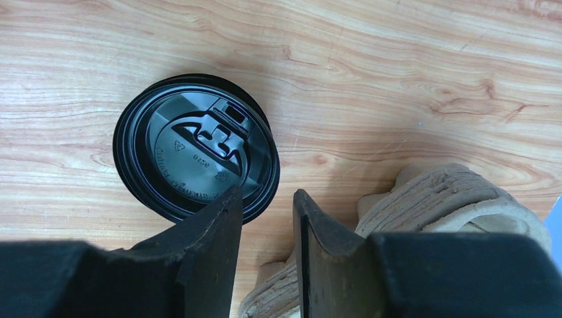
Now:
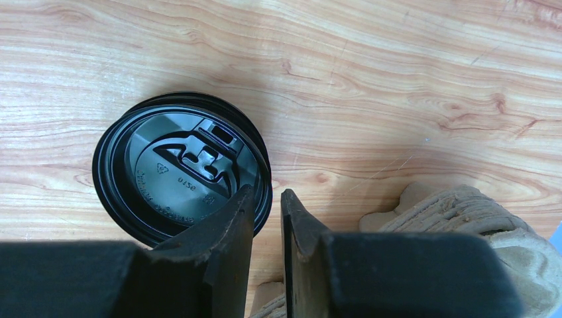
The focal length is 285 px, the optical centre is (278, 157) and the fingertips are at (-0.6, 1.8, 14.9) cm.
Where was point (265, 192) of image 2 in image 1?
[273, 170]
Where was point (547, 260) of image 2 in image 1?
[530, 228]
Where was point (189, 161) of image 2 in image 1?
[204, 139]
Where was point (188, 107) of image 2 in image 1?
[206, 86]
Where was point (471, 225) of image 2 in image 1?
[458, 196]
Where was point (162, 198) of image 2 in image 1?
[178, 174]
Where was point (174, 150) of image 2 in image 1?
[191, 128]
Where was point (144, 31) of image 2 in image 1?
[156, 19]
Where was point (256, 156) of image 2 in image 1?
[266, 135]
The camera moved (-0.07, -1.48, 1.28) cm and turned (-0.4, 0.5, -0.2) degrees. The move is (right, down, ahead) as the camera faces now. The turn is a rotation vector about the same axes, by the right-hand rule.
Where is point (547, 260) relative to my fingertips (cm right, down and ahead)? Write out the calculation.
Match in image 1: (530, 228)
Lens distortion: small
Without the rotation = (530, 228) rotated by (0.4, -0.5, 0.2) degrees = (525, 226)
Shift in y = 226 - 260 = -34 px
Pixels from centre = 226 - 157 = 69 px
Depth = (focal length * move down - pixels from centre * move ahead) / shift = (285 * (-1.48) - 69 * 1.28) / (-34) = (-421.8 - 88.32) / (-34) = -510.12 / (-34) = 15.0 cm
Right of the camera: about 14.3 cm
Down from the camera: about 5.5 cm
From the fingertips = (right, down, depth) - fingertips = (14.3, 5.5, 15.0) - (-0.6, 1.8, 14.9) = (14.9, 3.7, 0.1) cm
Between the fingers? no
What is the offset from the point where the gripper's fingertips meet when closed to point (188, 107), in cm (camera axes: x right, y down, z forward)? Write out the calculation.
Match in image 1: (206, 86)
Lens distortion: small
Without the rotation = (206, 86) rotated by (0.4, -0.5, 0.2) degrees = (203, 83)
Shift in y = 83 - 107 = -24 px
Pixels from centre = 83 - 157 = -74 px
Depth = (focal length * move down - pixels from centre * move ahead) / shift = (285 * (-1.48) - (-74) * 1.28) / (-24) = (-421.8 - (-94.72)) / (-24) = -327.08 / (-24) = 13.6 cm
Right of the camera = (x - centre x) * depth / focal length = (188 - 278) * 13.6 / 285 = -4.3 cm
Down from the camera = (y - centre y) * depth / focal length = (107 - 157) * 13.6 / 285 = -2.4 cm
From the fingertips = (right, down, depth) - fingertips = (-4.3, -2.4, 13.6) - (-0.6, 1.8, 14.9) = (-3.7, -4.2, -1.3) cm
Between the fingers? no
